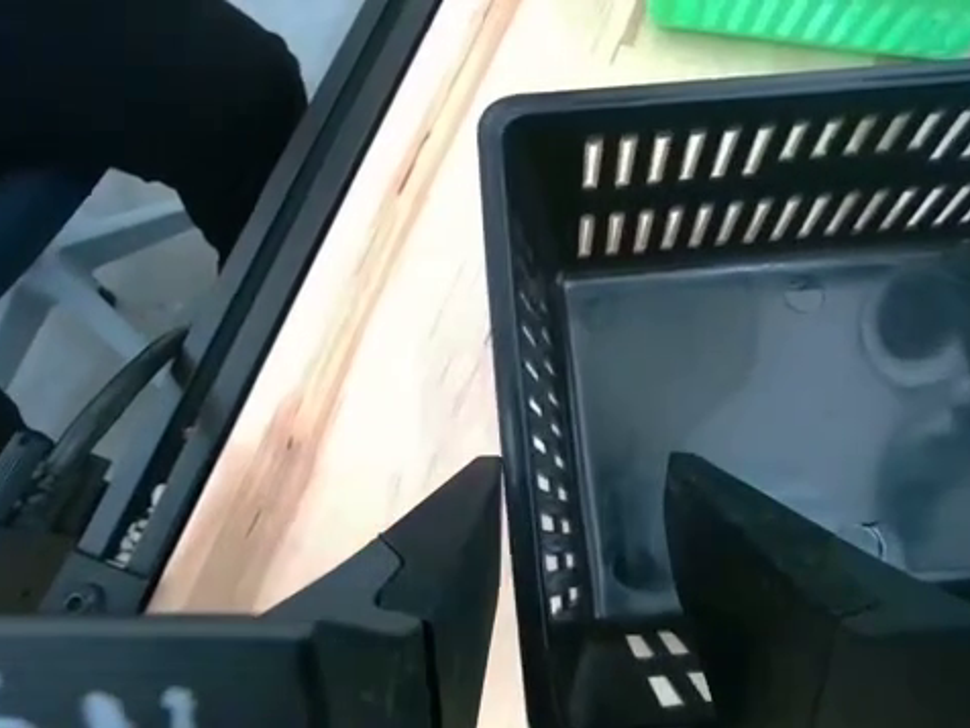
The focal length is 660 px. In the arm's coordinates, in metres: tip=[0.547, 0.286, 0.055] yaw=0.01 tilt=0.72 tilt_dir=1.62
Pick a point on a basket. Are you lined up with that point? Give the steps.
Basket: at (826, 286)
Spot straight below the gripper: (574, 519)
Gap right in the image ≈ 0.073 m
Gap up in the image ≈ 0.064 m
Image right, in the arm's axes = (cos(yaw), sin(yaw)) = (cos(0.01), sin(0.01)) = (1.000, 0.010)
Image up, in the arm's axes = (-sin(yaw), cos(yaw)) = (-0.010, 1.000)
Move = gap right × image right + gap up × image up = 0.073 × (1.000, 0.010) + 0.064 × (-0.010, 1.000) = (0.072, 0.065) m
Target = tip + move = (0.547, 0.286) + (0.072, 0.065) = (0.619, 0.351) m
Distance to move = √(0.072² + 0.065²) = 0.097 m
Lined up (within 0.02 m)? 0.097 ≥ 0.02, so no
